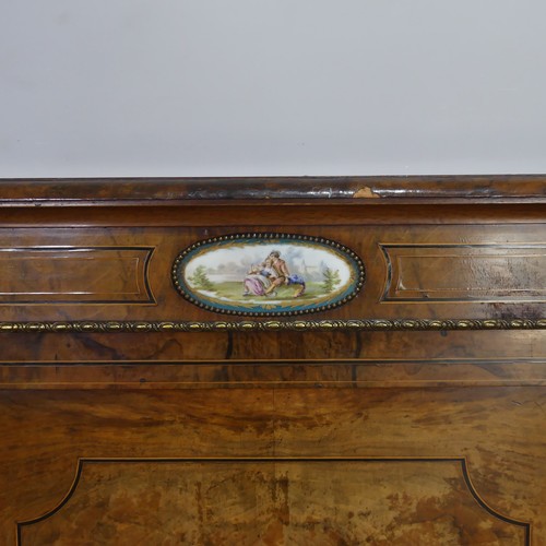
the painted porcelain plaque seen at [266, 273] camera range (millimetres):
596
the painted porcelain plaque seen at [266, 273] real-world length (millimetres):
120
